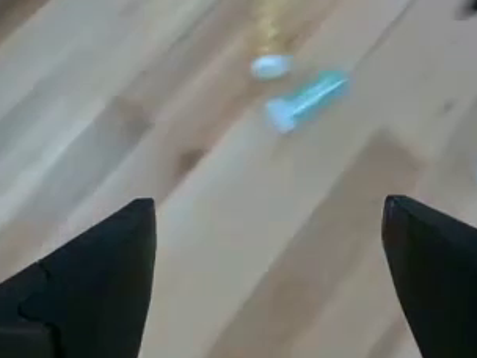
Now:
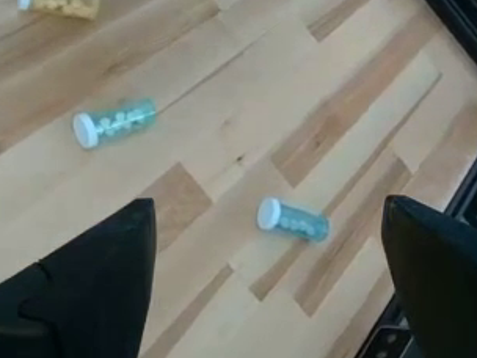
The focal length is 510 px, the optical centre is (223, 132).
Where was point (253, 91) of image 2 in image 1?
[446, 29]
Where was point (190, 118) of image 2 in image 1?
[382, 76]
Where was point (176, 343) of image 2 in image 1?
hidden
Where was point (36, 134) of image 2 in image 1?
[233, 129]
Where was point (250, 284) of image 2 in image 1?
out of view
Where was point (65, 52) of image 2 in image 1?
[240, 39]
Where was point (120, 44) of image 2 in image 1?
[291, 16]
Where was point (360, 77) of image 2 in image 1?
out of view
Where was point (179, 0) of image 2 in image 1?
out of view
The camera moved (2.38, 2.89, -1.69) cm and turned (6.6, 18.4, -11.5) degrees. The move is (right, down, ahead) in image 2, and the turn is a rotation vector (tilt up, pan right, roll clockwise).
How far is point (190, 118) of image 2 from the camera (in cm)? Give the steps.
Same point in image 1: (382, 76)
Lens distortion: small
Corrected for the turn = (382, 76) rotated by (-6.6, -18.4, 11.5) degrees = (216, 151)
Parallax in y = 151 - 118 = 33 px
Pixels from centre = 151 - 132 = 19 px
Depth = (focal length × move down - pixels from centre × move ahead) / parallax = (510 × 2.89 - 19 × (-1.69)) / 33 = (1473.9 - (-32.11)) / 33 = 1506.01 / 33 = 45.6 cm
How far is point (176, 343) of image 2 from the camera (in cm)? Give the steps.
Same point in image 1: hidden, so can't triangulate
Estimated depth ≈ 38.1 cm
